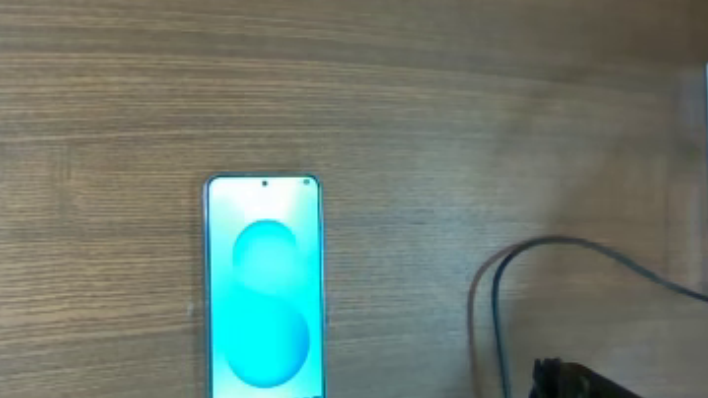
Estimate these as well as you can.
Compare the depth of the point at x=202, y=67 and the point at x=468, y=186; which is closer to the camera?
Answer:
the point at x=202, y=67
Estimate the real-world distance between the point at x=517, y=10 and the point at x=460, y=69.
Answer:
about 6.8 cm
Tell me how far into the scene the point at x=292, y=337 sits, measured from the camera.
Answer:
about 37.1 cm
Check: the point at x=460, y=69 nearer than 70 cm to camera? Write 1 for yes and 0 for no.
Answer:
1
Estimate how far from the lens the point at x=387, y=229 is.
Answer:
about 41.3 cm
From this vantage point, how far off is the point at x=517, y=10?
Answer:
about 46.9 cm
